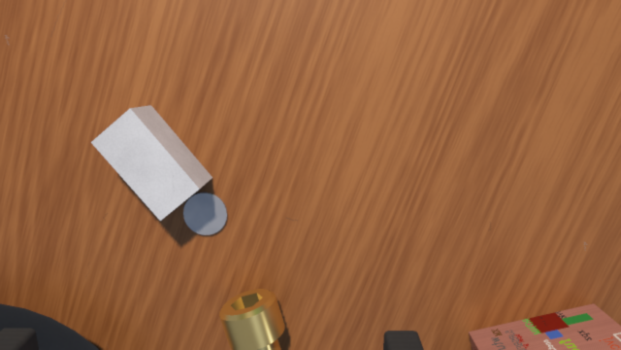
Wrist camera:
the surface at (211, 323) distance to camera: 0.267 m
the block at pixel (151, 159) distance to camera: 0.222 m
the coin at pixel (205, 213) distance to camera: 0.252 m
